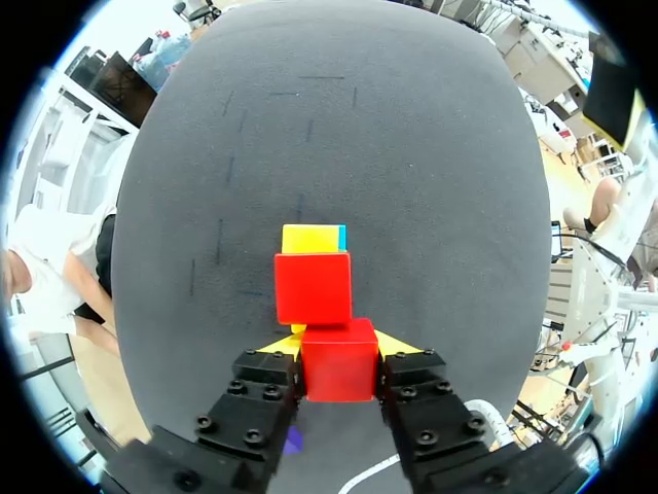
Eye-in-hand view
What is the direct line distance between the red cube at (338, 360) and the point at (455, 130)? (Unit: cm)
Roughly 28.7 centimeters.
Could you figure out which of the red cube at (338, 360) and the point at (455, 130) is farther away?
Probably the point at (455, 130).
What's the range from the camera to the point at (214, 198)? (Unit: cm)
The point at (214, 198) sits about 20.1 centimeters away.
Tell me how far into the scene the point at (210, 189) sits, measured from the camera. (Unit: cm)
I'd estimate 20.1 centimeters.
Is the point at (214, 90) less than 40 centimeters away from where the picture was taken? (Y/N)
Y
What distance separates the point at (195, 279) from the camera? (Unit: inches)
It's about 7.7 inches away.
